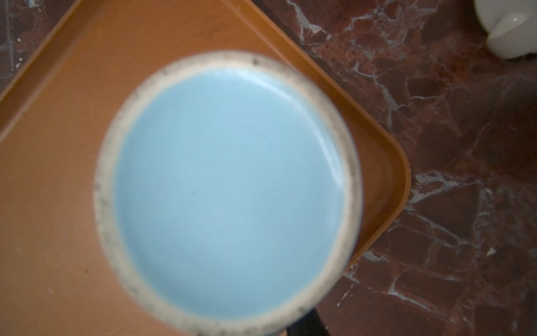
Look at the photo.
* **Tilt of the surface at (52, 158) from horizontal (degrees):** 0
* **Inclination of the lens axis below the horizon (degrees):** 88
